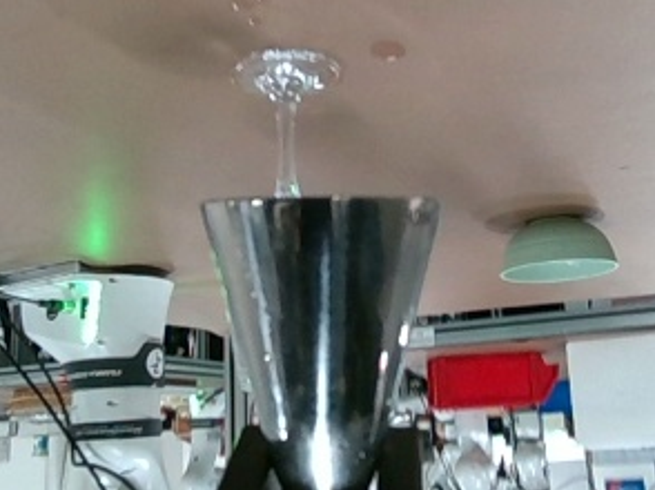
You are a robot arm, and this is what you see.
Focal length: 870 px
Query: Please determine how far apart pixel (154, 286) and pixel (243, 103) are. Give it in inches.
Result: 23.3
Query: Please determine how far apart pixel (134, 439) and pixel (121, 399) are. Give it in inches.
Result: 2.0
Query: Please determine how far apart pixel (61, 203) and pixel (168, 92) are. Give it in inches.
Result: 11.5
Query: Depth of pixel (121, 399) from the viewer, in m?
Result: 1.102
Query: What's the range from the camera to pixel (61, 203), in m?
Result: 0.821
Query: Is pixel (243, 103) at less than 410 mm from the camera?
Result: No.
